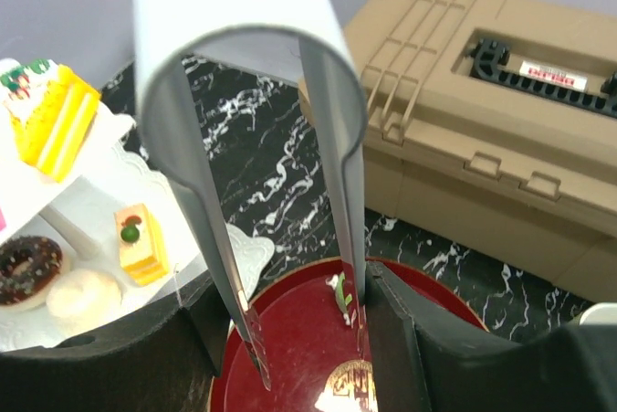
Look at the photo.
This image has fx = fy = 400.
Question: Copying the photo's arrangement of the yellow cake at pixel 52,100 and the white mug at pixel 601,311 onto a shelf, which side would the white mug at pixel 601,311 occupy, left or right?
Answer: right

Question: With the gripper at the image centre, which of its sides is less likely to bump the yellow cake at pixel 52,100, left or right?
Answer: right

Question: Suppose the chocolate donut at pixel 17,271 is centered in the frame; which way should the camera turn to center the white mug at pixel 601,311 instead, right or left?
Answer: right

